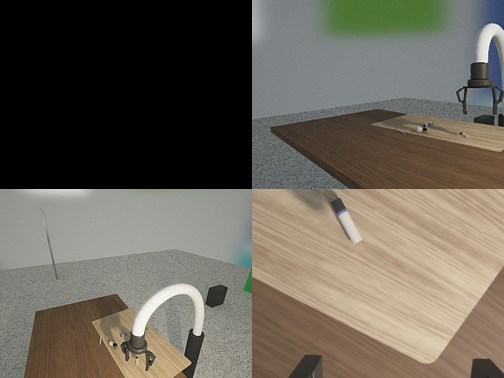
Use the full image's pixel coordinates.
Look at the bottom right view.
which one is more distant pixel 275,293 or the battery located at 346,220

pixel 275,293

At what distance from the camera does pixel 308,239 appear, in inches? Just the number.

8.3

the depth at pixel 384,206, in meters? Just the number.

0.204

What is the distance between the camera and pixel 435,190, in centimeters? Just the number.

20.0

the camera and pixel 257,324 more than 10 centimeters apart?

Yes.

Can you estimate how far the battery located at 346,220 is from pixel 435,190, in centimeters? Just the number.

9.0

